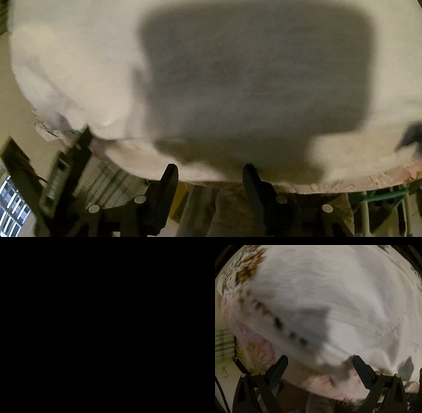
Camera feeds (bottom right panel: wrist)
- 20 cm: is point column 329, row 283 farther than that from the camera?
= no
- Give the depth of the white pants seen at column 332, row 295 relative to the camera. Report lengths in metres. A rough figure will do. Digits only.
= 0.10
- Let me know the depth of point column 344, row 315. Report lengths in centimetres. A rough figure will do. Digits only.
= 10
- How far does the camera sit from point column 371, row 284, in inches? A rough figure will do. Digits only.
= 4
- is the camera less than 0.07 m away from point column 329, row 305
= no
